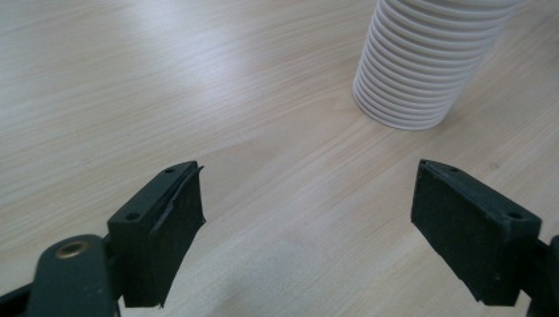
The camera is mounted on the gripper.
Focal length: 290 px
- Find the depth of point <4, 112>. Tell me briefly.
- I'd estimate 19.7 cm.
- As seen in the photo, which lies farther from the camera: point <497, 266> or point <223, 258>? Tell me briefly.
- point <223, 258>
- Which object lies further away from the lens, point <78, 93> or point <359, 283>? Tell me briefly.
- Point <78, 93> sits farther back.
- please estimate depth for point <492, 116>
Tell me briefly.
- About 21.9 cm from the camera.
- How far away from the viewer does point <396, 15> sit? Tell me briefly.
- Estimated at 16.0 cm.
